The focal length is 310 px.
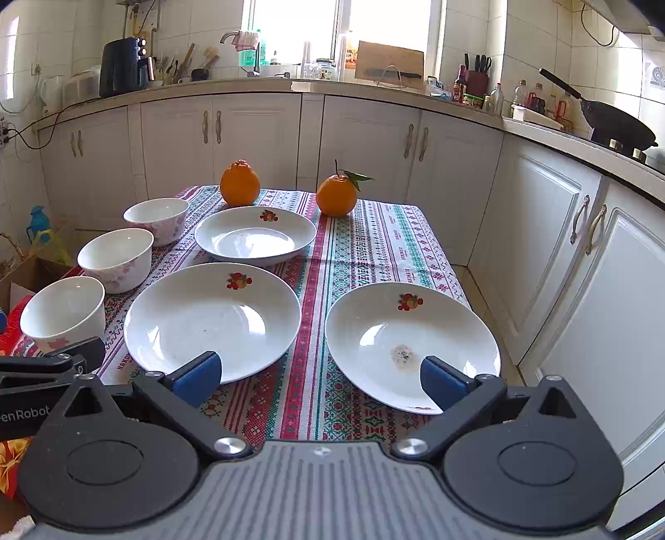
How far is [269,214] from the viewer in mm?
524

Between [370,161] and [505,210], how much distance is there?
1.914 feet

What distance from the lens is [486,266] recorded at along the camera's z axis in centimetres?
121.1

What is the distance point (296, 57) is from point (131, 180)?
3.603 ft

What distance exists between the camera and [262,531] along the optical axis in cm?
3.5

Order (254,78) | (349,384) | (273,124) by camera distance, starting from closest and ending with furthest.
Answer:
(349,384), (254,78), (273,124)

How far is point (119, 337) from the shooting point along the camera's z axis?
0.288 metres

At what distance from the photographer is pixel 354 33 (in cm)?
128.4

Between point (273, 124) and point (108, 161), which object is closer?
point (273, 124)

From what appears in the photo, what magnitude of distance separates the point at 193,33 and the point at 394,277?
1831 millimetres

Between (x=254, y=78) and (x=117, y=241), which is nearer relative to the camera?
(x=117, y=241)

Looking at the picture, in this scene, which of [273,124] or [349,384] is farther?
[273,124]

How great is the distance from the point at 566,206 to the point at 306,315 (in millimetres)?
827

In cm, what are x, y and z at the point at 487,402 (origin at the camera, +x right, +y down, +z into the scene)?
(4.5, 3.2, 7.1)

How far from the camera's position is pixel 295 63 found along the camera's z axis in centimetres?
137.5

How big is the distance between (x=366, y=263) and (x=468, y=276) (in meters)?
1.114

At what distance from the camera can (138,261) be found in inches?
12.87

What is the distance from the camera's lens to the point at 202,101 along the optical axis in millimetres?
1058

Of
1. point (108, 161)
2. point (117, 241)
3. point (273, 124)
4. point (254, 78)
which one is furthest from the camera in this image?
point (108, 161)

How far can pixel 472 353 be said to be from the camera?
0.299 metres

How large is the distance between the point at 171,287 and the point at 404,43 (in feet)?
5.809

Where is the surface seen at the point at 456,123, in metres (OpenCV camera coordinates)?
(0.536, -0.648, 1.033)

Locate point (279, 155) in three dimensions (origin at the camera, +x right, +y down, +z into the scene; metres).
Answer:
(-0.177, -0.534, 1.195)
